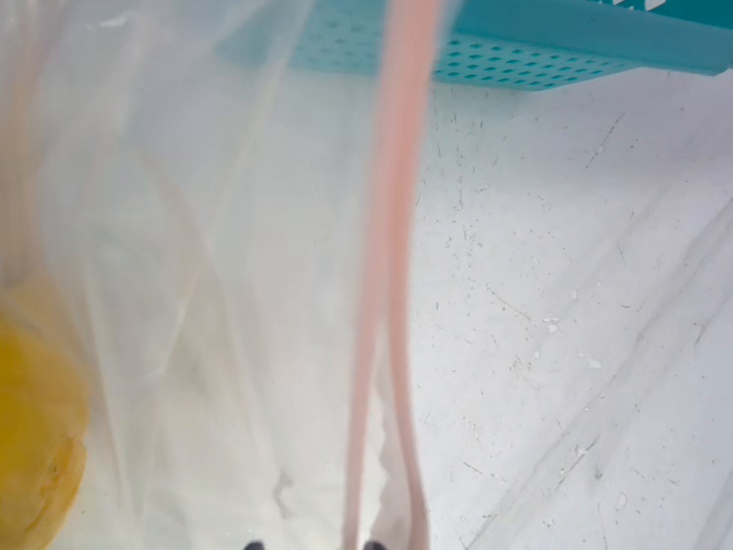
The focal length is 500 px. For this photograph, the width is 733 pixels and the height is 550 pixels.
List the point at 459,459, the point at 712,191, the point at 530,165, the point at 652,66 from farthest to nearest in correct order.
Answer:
the point at 712,191 > the point at 530,165 > the point at 459,459 > the point at 652,66

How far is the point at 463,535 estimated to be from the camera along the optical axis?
24.3 cm

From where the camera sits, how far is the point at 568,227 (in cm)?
30.3

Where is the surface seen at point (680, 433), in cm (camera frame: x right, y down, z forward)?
(19.4, 9.4, 32.7)

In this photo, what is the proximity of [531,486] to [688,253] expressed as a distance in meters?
0.195

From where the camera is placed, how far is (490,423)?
0.849 feet

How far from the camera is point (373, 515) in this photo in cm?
23.2

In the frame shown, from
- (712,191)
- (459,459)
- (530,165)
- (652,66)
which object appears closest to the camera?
(652,66)

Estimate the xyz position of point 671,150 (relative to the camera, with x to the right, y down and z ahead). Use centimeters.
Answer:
(20.4, -7.8, 35.9)

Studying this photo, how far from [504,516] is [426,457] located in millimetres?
55

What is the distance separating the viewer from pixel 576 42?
160 mm

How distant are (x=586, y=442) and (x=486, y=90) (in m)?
0.193

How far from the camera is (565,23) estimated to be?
158 millimetres

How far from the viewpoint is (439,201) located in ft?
0.858

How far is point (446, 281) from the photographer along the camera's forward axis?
0.846 feet

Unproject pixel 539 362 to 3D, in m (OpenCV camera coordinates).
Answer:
(0.093, 0.045, 0.280)

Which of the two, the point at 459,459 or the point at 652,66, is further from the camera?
the point at 459,459

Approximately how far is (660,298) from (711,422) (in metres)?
0.085

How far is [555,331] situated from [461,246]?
75 millimetres

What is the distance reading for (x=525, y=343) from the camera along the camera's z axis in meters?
0.277

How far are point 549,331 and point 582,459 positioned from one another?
69 millimetres
